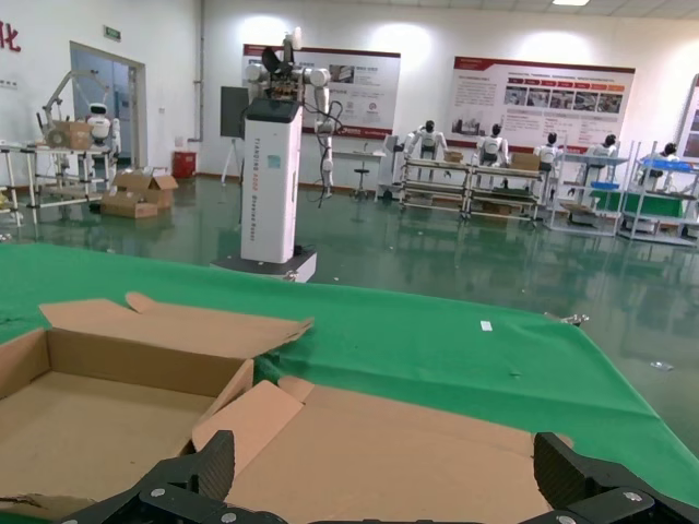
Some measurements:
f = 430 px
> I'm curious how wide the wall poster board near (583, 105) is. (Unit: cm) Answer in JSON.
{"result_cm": 116.7}
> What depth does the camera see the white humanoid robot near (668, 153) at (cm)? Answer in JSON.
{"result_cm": 595.7}
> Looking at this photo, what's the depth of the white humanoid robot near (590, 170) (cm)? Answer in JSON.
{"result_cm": 612.1}
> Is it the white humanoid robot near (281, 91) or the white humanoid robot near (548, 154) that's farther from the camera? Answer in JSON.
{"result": "white humanoid robot near (548, 154)"}
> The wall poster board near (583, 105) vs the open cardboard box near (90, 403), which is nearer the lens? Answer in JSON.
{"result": "open cardboard box"}
